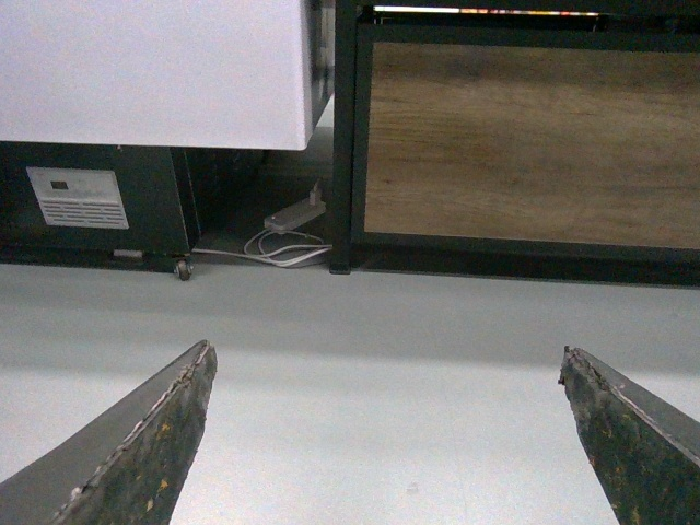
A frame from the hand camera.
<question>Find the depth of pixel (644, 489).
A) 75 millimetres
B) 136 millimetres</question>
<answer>A) 75 millimetres</answer>
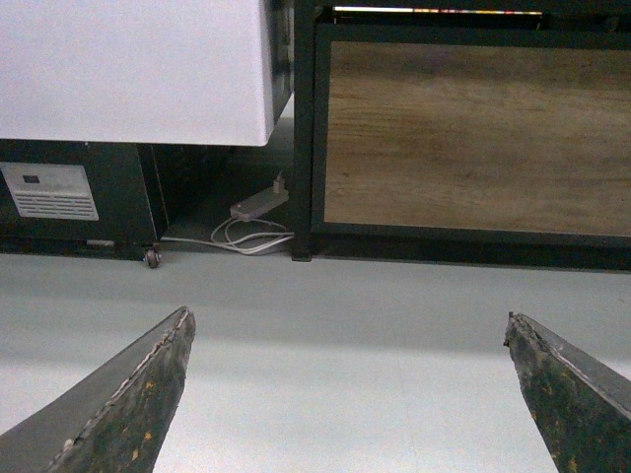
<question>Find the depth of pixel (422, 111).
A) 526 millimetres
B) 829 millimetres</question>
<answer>B) 829 millimetres</answer>
